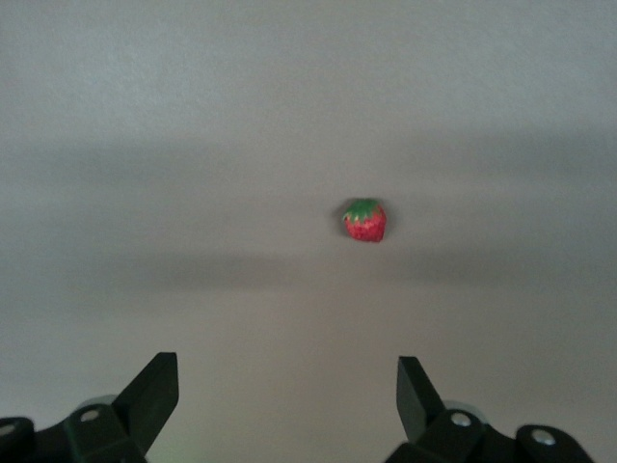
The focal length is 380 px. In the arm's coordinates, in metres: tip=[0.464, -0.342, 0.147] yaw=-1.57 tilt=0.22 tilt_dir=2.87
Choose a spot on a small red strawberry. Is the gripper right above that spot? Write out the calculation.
Small red strawberry: pixel (364, 216)
Where the gripper would land: (309, 257)
Offset right in the picture: about 0.042 m
Offset up in the picture: about 0.040 m
Picture right, in the arm's axes = (cos(yaw), sin(yaw)) = (cos(-1.57), sin(-1.57)) = (0.001, -1.000)
Picture up, in the arm's axes = (-sin(yaw), cos(yaw)) = (1.000, 0.001)
Move = offset right * picture right + offset up * picture up = 0.042 * (0.001, -1.000) + 0.040 * (1.000, 0.001) = (0.040, -0.042) m
New position = tip + move = (0.464, -0.342) + (0.040, -0.042) = (0.504, -0.384) m
Distance to move = sqrt(0.040^2 + (-0.042)^2) = 0.058 m
Lined up (within 0.02 m)? 0.058 >= 0.02, so no
